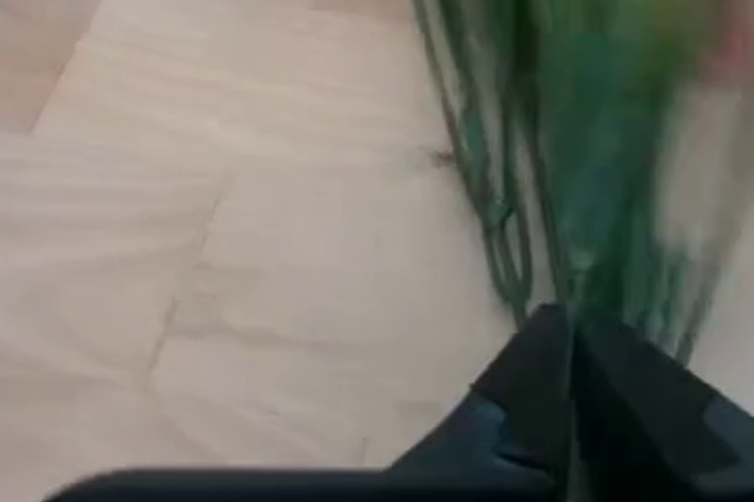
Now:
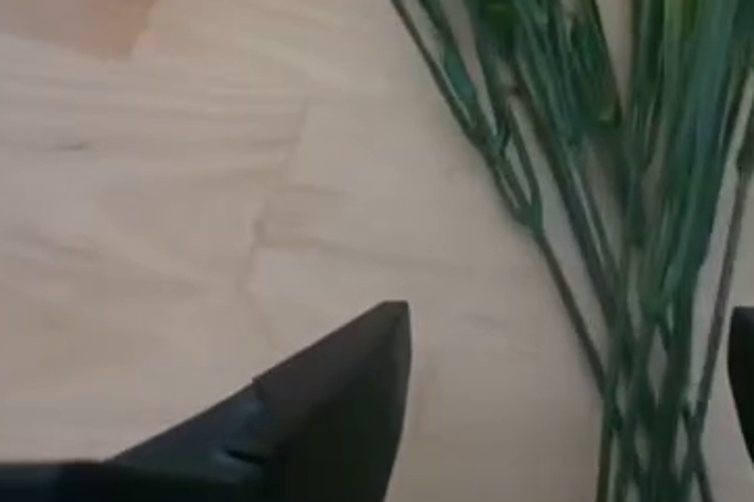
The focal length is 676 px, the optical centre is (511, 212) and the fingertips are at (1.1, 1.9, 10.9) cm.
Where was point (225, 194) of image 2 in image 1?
[133, 278]
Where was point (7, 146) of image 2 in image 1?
out of view
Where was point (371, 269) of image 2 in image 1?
[298, 356]
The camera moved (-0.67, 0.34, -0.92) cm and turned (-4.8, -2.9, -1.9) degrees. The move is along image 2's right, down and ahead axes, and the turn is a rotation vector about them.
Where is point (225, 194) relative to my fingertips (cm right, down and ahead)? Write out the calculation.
Match in image 1: (133, 278)
Lens distortion: small
Corrected for the turn = (133, 278) rotated by (4.8, 2.9, 1.9) degrees = (177, 209)
Disparity in x = 177 - 225 = -48 px
Pixels from centre = 177 - 511 = -334 px
Depth = (focal length * move right - pixels from centre * move ahead) / disparity = (676 * (-0.67) - (-334) * (-0.92)) / (-48) = (-452.92 - 307.28) / (-48) = -760.2 / (-48) = 15.8 cm
Right of the camera = (x - centre x) * depth / focal length = (225 - 511) * 15.8 / 676 = -6.7 cm
Down from the camera = (y - centre y) * depth / focal length = (194 - 212) * 15.8 / 676 = -0.4 cm
From the fingertips = (right, down, depth) - fingertips = (-6.7, -0.4, 15.8) - (1.1, 1.9, 10.9) = (-7.8, -2.3, 4.9) cm
If I closed now, would that point be between the fingertips? no
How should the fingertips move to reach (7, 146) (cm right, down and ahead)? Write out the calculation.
Match in image 1: out of view, so can't triangulate
Estimated depth ≈ 15.7 cm
Right of the camera ≈ -11.9 cm
Down from the camera ≈ -1.5 cm
From the fingertips = (right, down, depth) - fingertips = (-11.9, -1.5, 15.7) - (1.1, 1.9, 10.9) = (-13.0, -3.4, 4.8) cm
If I closed now, would that point be between the fingertips? no
